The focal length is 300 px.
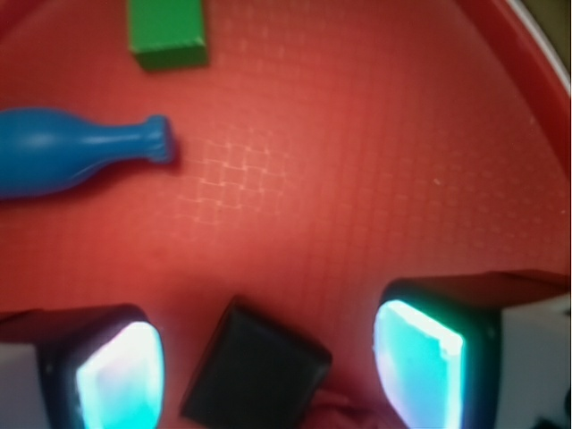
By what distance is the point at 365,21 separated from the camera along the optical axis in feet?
0.497

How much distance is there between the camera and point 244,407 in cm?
11.8

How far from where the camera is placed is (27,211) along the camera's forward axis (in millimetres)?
138

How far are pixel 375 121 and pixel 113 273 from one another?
0.152 m

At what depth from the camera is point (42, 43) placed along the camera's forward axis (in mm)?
138

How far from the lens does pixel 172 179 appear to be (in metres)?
0.143

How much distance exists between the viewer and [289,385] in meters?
0.119

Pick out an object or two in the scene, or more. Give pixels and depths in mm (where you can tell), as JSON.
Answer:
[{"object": "rag", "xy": [344, 413]}, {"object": "black box", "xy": [256, 366], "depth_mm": 119}]

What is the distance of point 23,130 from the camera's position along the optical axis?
0.114m

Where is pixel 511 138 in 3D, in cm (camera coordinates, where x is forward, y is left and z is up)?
(15.6, -13.6, 4.6)

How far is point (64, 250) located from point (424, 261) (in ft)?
0.595

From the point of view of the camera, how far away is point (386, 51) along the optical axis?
152mm

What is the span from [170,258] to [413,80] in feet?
0.513

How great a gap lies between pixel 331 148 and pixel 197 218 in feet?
0.247

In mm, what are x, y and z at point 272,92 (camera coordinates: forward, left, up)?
(148, 0, 64)
